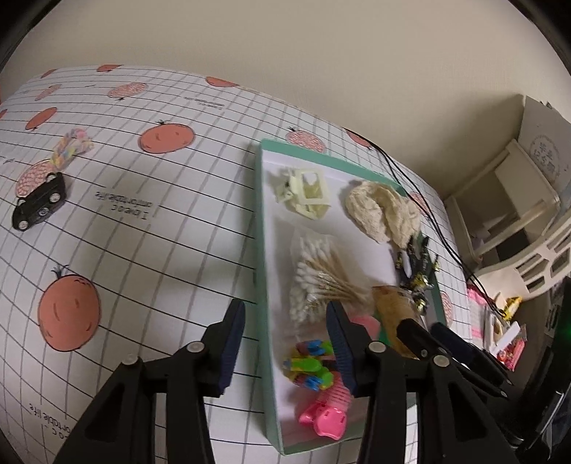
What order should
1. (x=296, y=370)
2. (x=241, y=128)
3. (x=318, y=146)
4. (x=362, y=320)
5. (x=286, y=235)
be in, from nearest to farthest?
(x=296, y=370)
(x=362, y=320)
(x=286, y=235)
(x=241, y=128)
(x=318, y=146)

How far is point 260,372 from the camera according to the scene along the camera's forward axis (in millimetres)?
145

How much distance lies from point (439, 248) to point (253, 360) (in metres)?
0.373

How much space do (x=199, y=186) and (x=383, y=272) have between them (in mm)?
226

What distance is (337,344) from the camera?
8.6 centimetres

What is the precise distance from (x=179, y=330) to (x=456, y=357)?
0.237m

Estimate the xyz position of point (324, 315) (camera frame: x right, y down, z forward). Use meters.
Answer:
(0.031, 0.067, 0.169)

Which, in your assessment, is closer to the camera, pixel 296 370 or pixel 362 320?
pixel 296 370

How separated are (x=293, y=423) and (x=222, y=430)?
0.056m

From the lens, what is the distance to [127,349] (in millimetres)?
115

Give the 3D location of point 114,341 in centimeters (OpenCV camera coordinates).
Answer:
(-12.5, 7.7, 11.3)

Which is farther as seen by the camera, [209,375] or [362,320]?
[362,320]

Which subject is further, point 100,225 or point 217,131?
point 217,131

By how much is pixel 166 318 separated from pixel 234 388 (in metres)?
0.072

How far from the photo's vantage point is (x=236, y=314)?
92 mm

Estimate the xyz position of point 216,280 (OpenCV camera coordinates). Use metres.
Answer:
(-0.056, 0.038, 0.171)

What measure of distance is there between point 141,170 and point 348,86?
0.396 m

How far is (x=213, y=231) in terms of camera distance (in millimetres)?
192

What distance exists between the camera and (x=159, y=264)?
158 mm

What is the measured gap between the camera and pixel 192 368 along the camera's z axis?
0.058 m

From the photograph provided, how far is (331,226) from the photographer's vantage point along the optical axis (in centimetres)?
24.6

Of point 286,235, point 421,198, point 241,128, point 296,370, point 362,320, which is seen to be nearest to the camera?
point 296,370

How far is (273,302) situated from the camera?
17.7 centimetres
